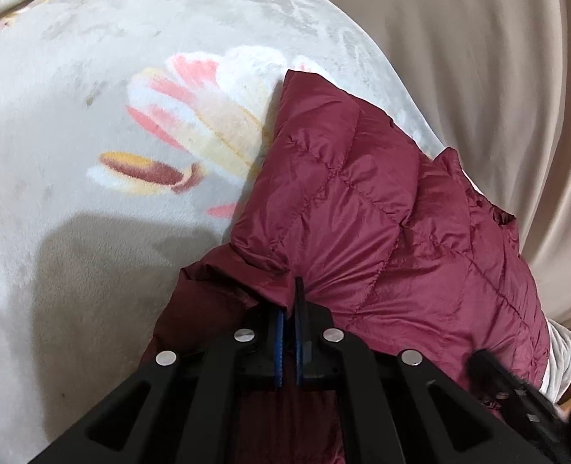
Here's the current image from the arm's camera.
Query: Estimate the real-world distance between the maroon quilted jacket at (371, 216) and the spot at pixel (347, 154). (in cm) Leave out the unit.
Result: 4.4
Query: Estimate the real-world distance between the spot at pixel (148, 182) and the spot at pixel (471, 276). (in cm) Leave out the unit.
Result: 25.9
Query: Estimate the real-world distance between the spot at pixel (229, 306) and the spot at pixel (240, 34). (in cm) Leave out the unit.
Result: 23.7
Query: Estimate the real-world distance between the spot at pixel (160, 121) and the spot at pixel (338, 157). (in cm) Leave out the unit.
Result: 11.2
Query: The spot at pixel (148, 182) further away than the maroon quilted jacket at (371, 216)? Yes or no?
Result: no
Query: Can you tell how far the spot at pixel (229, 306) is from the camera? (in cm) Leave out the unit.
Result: 10.6
